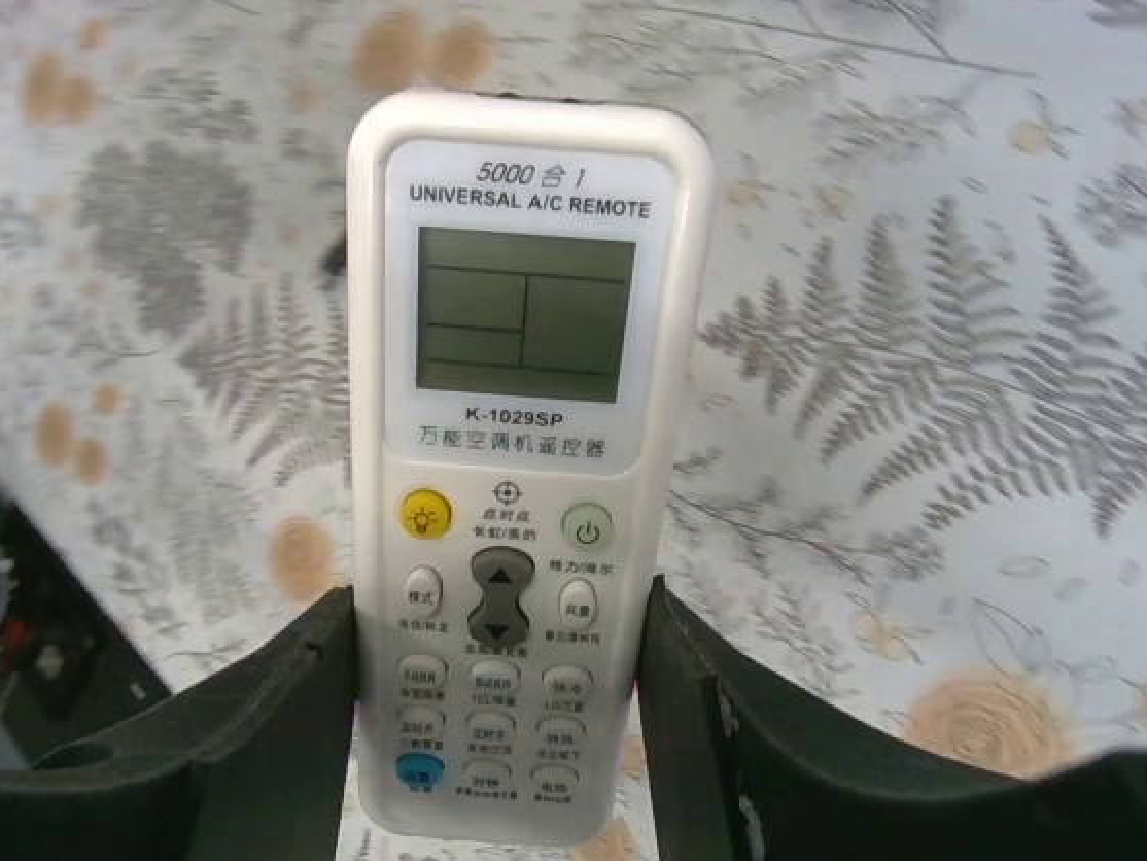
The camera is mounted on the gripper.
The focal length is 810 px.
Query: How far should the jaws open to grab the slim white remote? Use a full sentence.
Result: A gripper closing on the slim white remote needs an opening of about 2 inches.
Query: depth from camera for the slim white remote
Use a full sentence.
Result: The slim white remote has a depth from the camera of 4 inches.
